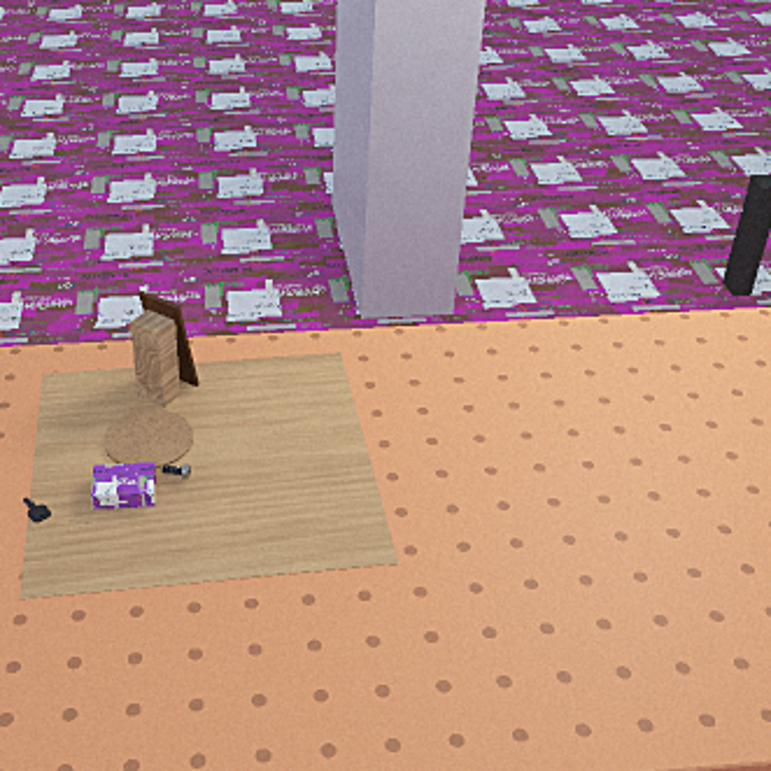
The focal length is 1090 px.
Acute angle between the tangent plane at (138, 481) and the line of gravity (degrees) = 89
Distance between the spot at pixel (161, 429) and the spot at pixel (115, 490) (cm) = 12.4
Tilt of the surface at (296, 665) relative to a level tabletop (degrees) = 0
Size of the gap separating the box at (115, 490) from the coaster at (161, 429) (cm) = 1.0
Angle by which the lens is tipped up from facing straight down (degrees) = 52
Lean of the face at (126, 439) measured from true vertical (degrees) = 90
